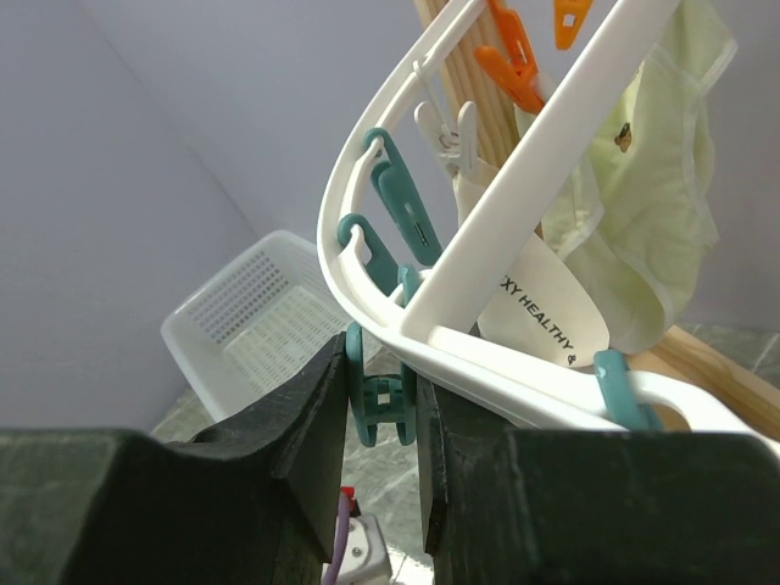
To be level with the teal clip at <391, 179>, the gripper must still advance 8.5 cm.
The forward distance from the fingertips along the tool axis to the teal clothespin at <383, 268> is 2.8 cm.
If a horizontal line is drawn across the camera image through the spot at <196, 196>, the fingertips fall below it.
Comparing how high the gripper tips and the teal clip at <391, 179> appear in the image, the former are lower.
